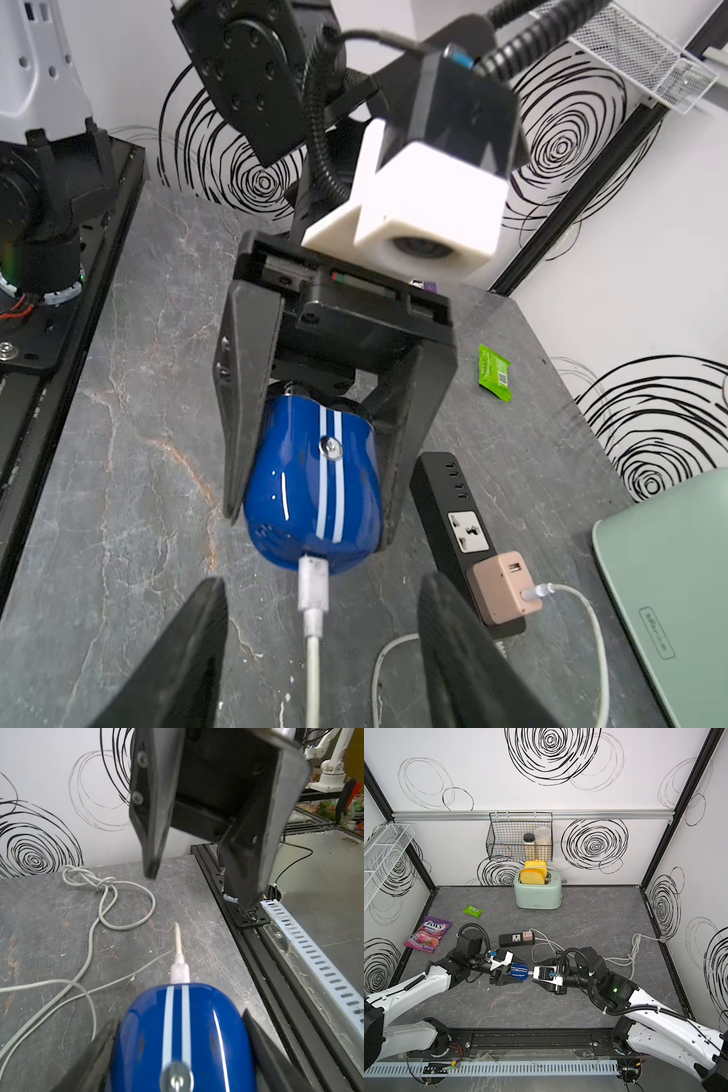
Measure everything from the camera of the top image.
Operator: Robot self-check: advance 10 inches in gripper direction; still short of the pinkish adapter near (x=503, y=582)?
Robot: No.
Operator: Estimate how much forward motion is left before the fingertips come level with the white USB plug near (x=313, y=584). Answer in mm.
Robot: 28 millimeters.
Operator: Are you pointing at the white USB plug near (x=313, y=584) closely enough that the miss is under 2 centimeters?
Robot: No.
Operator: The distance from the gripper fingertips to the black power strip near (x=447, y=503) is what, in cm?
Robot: 33.4 centimeters.
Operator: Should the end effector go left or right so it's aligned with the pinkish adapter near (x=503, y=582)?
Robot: Right.
